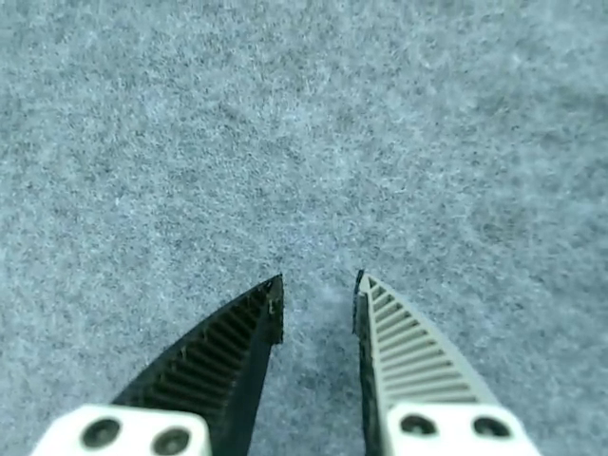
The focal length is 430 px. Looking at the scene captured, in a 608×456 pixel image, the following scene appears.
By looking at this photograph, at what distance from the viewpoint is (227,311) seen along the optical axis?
0.357ft

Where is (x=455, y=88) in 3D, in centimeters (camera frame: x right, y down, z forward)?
(4.1, -3.8, 11.8)

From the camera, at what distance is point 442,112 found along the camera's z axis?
11.9 cm

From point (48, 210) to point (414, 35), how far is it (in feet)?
0.441

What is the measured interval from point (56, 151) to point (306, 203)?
92mm

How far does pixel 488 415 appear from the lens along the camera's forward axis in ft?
0.240

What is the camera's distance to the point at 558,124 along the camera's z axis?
0.112 m

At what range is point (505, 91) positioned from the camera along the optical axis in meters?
0.115

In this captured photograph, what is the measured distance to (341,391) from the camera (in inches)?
5.08

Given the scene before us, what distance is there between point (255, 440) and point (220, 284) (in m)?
0.051

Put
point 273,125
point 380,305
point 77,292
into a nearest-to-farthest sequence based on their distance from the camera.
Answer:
point 380,305
point 273,125
point 77,292

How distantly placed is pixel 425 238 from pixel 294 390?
0.061 metres

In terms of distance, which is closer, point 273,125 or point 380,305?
point 380,305

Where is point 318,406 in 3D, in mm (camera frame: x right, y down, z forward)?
(4, 54, 131)

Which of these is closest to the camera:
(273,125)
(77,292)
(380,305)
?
(380,305)

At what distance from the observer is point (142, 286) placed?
14.5 cm

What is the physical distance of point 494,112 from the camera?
11.6 centimetres

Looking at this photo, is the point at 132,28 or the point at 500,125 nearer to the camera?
the point at 500,125

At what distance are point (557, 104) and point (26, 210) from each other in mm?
174

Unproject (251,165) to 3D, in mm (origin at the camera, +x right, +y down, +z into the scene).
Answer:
(-17, -19, 133)

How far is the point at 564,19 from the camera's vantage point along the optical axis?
0.110m

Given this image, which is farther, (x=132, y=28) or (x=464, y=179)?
(x=132, y=28)

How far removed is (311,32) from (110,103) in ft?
0.234
